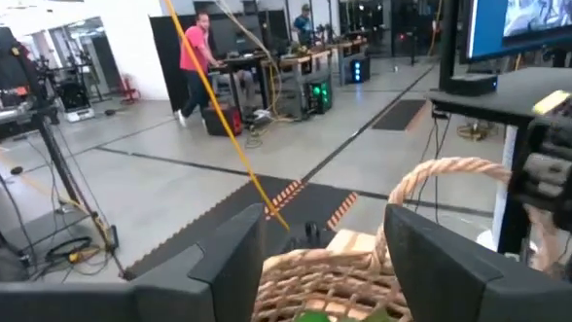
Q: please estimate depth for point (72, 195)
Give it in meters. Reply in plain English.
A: Around 2.52 m.
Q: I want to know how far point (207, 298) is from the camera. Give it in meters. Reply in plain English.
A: Roughly 0.06 m.
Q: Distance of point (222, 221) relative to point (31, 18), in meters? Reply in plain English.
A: Estimated: 4.58 m.
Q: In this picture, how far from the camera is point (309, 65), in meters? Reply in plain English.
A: It's about 4.76 m away.
